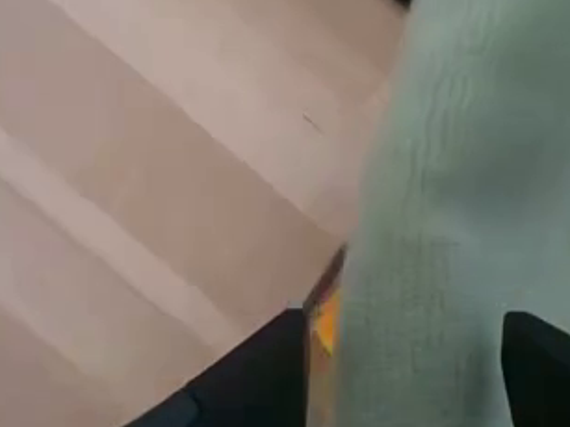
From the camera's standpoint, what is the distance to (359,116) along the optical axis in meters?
0.245

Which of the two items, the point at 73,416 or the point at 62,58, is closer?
the point at 73,416

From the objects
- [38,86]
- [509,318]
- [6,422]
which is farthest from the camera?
[38,86]

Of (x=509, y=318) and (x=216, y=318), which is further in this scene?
(x=216, y=318)

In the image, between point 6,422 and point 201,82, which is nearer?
point 6,422

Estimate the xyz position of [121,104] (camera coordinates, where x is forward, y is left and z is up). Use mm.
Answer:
(236, 60, 40)

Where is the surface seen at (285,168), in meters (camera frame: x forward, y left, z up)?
(0.237, -0.001, 0.018)

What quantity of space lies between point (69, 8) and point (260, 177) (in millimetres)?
96

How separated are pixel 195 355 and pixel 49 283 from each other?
56 millimetres

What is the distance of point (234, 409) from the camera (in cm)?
6.8

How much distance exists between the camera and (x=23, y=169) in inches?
8.93

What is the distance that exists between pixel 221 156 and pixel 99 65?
0.057 m

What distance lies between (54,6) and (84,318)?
0.118 metres

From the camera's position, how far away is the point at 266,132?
240mm

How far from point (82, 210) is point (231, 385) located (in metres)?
0.166

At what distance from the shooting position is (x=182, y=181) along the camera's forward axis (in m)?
0.232

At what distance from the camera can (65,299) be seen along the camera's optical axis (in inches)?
8.61

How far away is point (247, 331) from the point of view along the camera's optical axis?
0.730 ft

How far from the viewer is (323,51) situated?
0.250 meters

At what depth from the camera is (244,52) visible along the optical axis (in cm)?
24.6

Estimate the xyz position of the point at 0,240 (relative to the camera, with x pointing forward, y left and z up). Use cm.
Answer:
(22.1, 9.7, -0.9)

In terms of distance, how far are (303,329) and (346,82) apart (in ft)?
0.560

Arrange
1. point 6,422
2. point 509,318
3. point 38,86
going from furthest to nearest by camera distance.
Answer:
point 38,86 → point 6,422 → point 509,318
